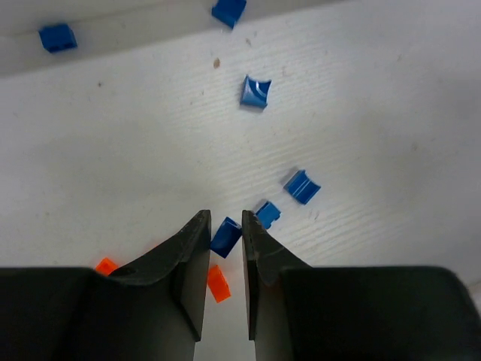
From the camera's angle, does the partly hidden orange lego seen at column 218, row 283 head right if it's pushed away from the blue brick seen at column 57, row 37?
yes
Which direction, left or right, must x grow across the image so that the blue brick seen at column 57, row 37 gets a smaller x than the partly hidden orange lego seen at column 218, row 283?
right
